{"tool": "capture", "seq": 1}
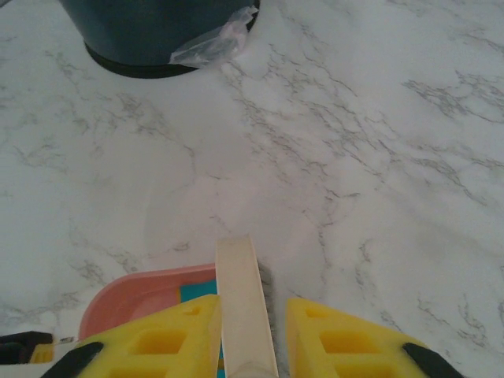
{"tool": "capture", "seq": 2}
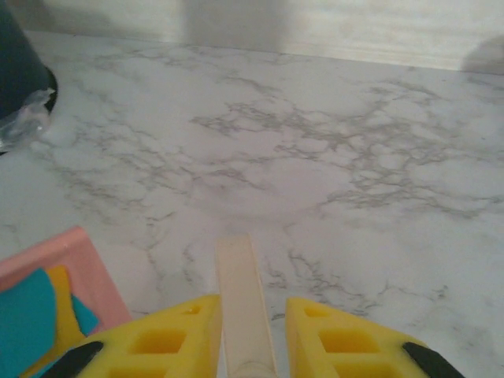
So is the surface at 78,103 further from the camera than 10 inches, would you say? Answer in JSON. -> {"answer": true}
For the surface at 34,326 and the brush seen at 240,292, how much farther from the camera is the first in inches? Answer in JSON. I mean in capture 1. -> {"answer_in": 3.9}
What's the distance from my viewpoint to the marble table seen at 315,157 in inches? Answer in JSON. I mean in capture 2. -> {"answer_in": 14.5}
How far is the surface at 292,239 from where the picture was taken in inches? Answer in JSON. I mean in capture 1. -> {"answer_in": 10.2}
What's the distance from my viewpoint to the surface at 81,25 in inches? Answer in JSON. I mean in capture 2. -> {"answer_in": 19.5}
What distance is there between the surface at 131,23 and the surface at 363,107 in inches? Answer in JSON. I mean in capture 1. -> {"answer_in": 9.5}
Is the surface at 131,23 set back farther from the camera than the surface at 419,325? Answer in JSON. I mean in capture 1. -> {"answer": true}
